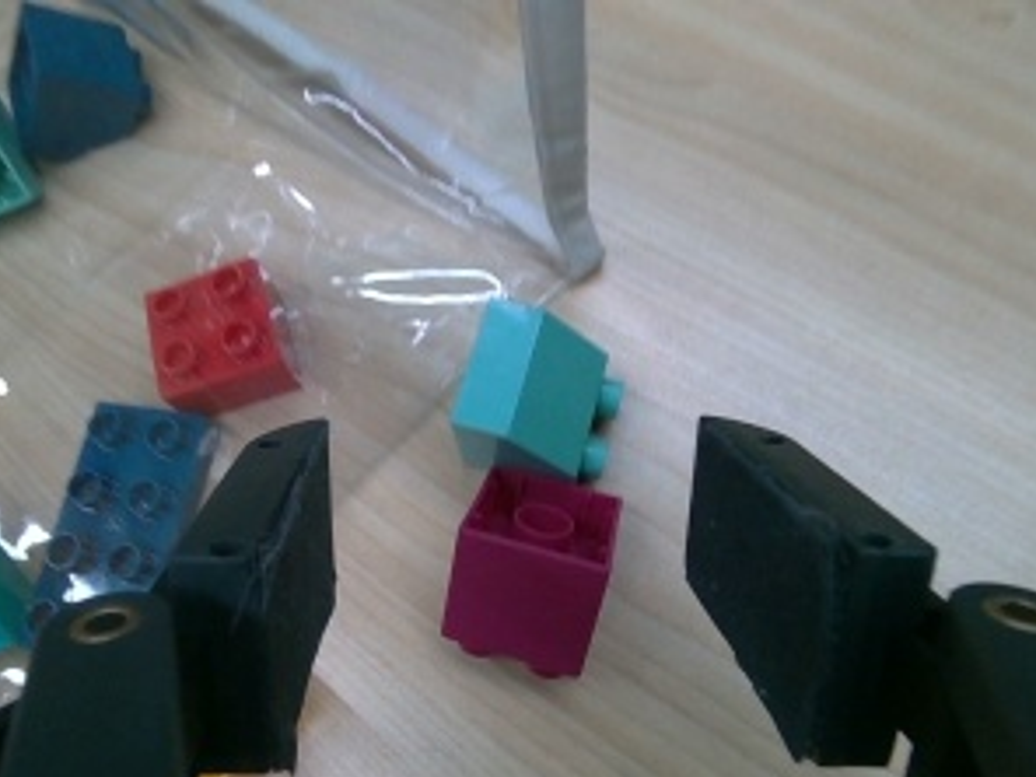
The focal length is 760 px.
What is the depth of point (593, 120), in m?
0.22
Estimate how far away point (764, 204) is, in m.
0.21
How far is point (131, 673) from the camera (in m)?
0.06
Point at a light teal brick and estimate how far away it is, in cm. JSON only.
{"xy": [537, 390], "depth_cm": 16.6}
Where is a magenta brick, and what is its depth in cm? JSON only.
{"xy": [537, 572], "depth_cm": 15.0}
